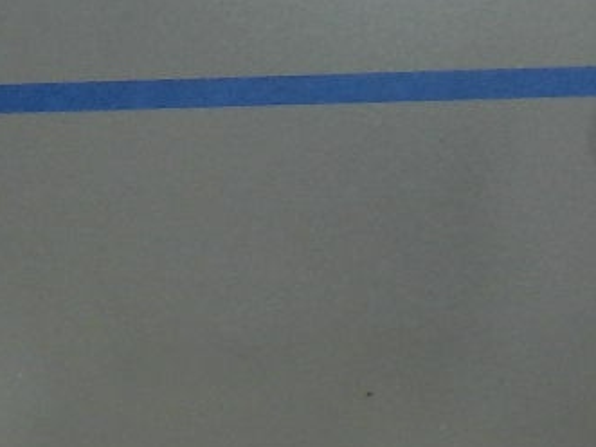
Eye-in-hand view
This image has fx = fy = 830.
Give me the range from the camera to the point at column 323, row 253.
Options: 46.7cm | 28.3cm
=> 28.3cm
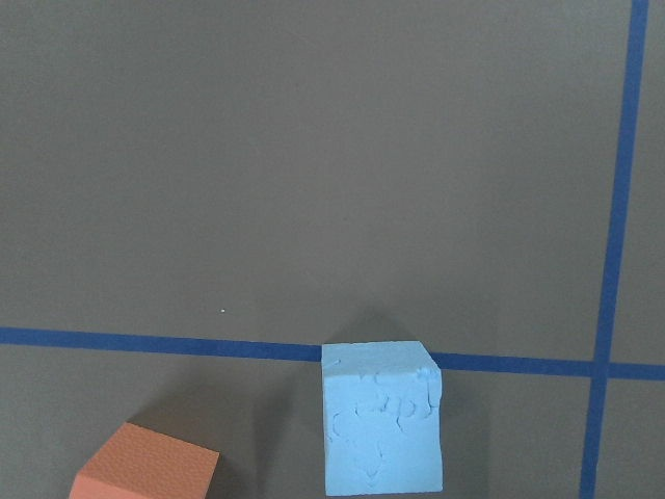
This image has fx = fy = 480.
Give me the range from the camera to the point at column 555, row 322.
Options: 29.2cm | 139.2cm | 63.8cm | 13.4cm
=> 29.2cm
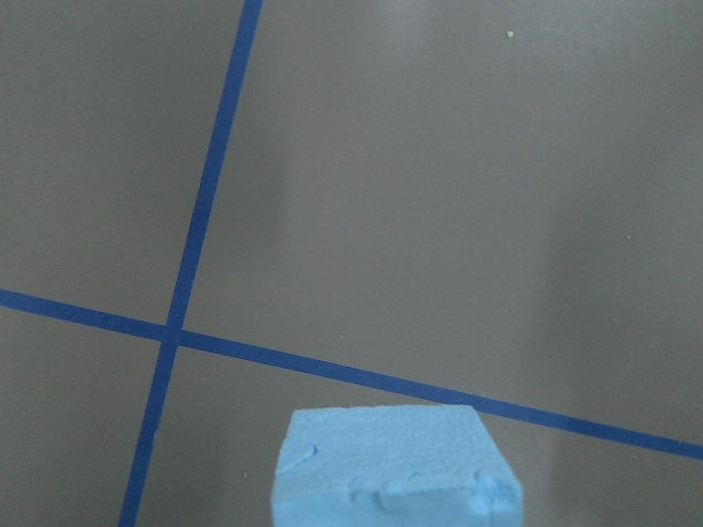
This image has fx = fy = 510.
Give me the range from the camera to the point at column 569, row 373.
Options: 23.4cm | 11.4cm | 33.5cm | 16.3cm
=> 33.5cm
